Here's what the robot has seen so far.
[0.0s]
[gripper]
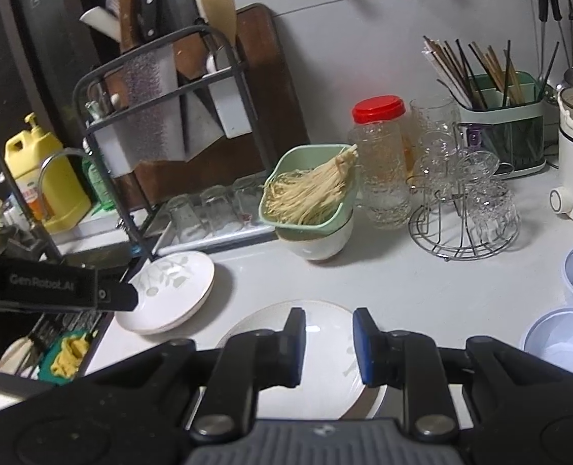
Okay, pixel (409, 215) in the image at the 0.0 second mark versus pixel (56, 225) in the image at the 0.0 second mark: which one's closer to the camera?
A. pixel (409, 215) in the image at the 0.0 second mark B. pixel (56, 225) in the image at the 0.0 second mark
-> A
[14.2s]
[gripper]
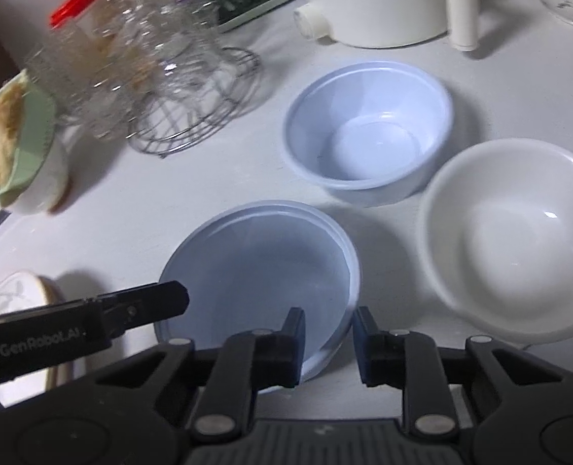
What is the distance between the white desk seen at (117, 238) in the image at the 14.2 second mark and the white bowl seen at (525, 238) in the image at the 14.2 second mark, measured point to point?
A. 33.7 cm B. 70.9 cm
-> A
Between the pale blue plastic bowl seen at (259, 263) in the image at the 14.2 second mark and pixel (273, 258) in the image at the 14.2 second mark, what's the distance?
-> 0.8 cm
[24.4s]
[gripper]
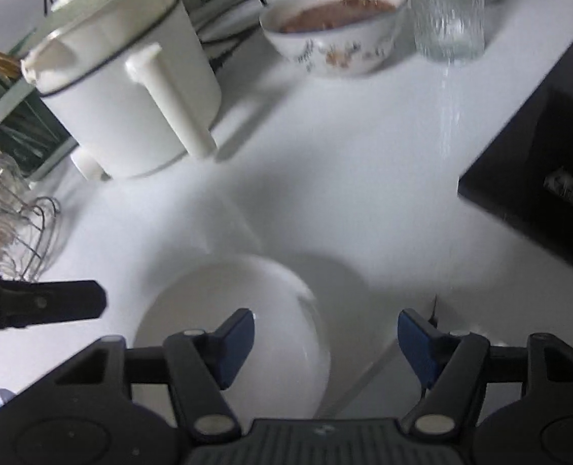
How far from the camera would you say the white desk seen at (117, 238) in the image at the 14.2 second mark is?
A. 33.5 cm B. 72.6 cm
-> A
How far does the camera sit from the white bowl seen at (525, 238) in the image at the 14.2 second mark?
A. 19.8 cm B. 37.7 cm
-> A
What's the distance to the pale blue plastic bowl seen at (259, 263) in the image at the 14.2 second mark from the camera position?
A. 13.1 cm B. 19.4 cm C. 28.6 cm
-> B
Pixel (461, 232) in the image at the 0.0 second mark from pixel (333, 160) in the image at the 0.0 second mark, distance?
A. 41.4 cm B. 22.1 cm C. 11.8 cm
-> B
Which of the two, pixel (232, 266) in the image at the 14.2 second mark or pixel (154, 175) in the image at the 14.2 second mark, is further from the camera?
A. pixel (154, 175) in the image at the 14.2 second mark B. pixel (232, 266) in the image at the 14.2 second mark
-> A
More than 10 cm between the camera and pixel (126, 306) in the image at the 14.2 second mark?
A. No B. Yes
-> B
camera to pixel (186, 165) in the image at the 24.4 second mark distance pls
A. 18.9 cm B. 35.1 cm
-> B
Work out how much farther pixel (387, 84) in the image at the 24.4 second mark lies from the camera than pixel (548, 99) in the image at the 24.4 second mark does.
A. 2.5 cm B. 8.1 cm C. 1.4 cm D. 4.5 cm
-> B
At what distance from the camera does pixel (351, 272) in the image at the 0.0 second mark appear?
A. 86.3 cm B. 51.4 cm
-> B
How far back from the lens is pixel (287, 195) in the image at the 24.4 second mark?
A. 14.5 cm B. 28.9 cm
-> B
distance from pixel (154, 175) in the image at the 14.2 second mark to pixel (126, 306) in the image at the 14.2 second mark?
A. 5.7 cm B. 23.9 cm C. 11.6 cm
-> B
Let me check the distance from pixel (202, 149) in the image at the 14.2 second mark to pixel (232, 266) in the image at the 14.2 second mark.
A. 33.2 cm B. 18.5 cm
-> B
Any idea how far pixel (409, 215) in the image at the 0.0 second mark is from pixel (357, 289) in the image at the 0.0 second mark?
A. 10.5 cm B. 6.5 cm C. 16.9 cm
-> C
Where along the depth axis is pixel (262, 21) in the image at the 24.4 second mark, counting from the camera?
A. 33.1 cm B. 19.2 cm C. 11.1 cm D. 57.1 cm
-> A
